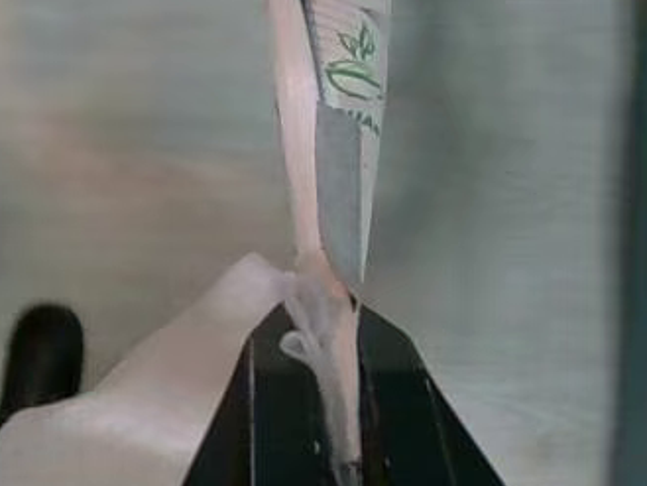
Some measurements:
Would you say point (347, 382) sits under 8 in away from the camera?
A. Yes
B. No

A

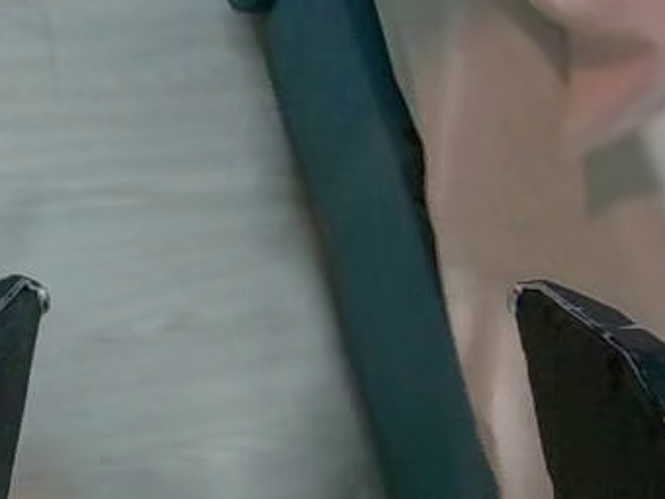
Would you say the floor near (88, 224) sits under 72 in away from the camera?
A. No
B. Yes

B

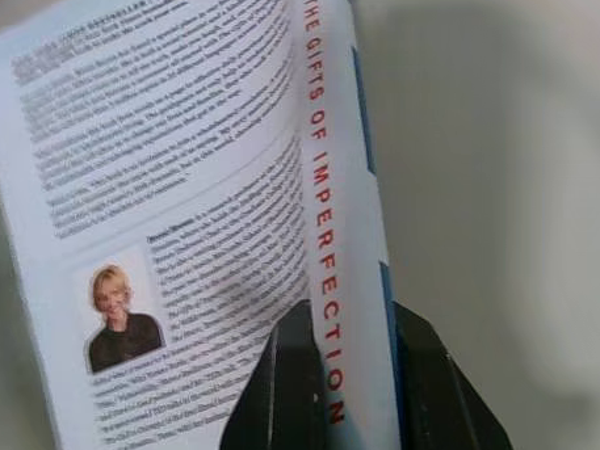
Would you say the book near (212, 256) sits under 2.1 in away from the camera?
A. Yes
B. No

B

